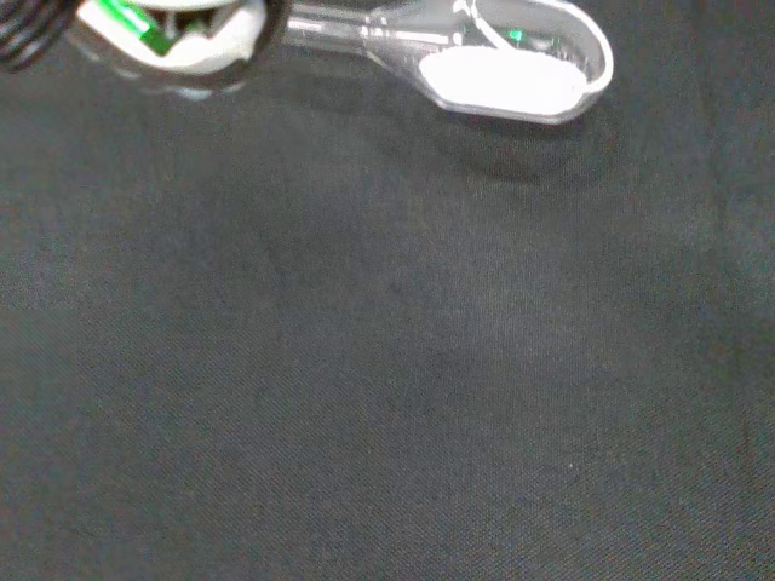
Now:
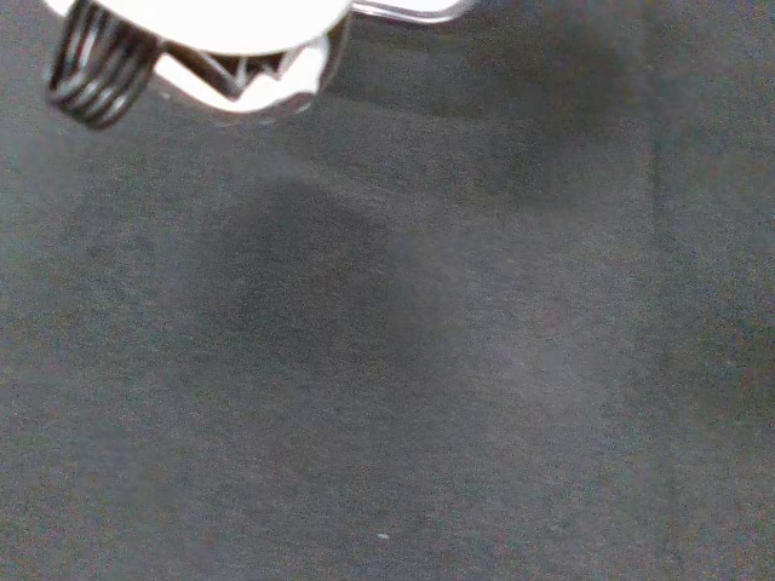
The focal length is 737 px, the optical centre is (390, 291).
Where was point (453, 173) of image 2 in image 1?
[583, 231]
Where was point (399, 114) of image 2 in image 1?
[541, 190]
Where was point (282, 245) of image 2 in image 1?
[477, 287]
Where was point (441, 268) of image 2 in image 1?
[582, 298]
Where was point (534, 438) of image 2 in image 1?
[653, 408]
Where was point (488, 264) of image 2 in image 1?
[613, 294]
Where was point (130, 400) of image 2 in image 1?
[401, 390]
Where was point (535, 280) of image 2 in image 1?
[645, 303]
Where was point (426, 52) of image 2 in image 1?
[555, 143]
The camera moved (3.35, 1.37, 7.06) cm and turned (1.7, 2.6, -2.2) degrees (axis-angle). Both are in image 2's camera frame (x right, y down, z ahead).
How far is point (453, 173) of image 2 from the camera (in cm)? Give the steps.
In image 1: (583, 231)
Lens distortion: small
With the camera's turn undone = (583, 231) rotated by (-1.7, -2.6, 2.2) degrees = (549, 260)
Parallax in x = 549 - 453 = 96 px
Pixels from centre = 549 - 390 = 159 px
Depth = (focal length * move right - pixels from centre * move ahead) / parallax = (737 * 3.35 - 159 * 7.06) / 96 = (2468.95 - 1122.54) / 96 = 1346.41 / 96 = 14.0 cm
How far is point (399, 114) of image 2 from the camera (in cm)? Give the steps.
In image 1: (541, 190)
Lens distortion: small
With the camera's turn undone = (541, 190) rotated by (-1.7, -2.6, 2.2) degrees = (509, 218)
Parallax in x = 509 - 399 = 110 px
Pixels from centre = 509 - 390 = 119 px
Depth = (focal length * move right - pixels from centre * move ahead) / parallax = (737 * 3.35 - 119 * 7.06) / 110 = (2468.95 - 840.14) / 110 = 1628.81 / 110 = 14.8 cm
